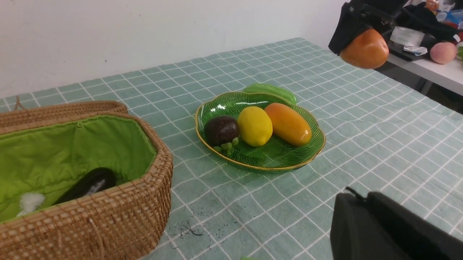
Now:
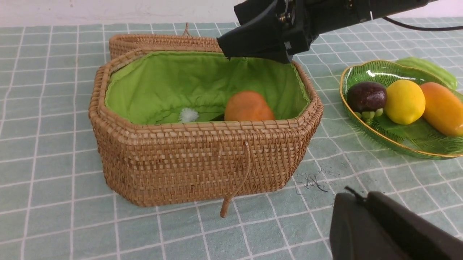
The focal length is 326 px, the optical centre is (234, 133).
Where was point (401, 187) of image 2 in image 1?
[268, 205]
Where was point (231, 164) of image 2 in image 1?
[83, 246]
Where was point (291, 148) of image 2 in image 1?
[146, 208]
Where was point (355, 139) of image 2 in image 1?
[221, 172]
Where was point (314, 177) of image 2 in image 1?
[187, 223]
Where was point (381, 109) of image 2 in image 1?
[236, 138]
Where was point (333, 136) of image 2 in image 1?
[200, 175]
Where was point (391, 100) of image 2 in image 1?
[242, 128]
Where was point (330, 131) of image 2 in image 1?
[196, 171]
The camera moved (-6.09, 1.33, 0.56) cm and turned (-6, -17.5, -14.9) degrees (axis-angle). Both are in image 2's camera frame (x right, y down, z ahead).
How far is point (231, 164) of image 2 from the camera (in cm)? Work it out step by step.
Match in image 1: (83, 246)
Lens distortion: small
With the camera's turn undone = (83, 246) rotated by (6, 17.5, 14.9) degrees = (177, 175)
Disparity in x = 177 - 231 = -54 px
Pixels from centre = 177 - 234 = -57 px
Depth = (focal length * move right - pixels from centre * move ahead) / disparity = (326 * (-6.09) - (-57) * 0.56) / (-54) = (-1985.34 - (-31.92)) / (-54) = -1953.42 / (-54) = 36.2 cm
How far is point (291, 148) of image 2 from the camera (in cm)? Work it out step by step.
Match in image 1: (146, 208)
Lens distortion: small
With the camera's turn undone = (146, 208) rotated by (6, 17.5, 14.9) degrees = (236, 160)
Disparity in x = 236 - 291 = -55 px
Pixels from centre = 236 - 234 = 2 px
Depth = (focal length * move right - pixels from centre * move ahead) / disparity = (326 * (-6.09) - 2 * 0.56) / (-55) = (-1985.34 - 1.12) / (-55) = -1986.46 / (-55) = 36.1 cm
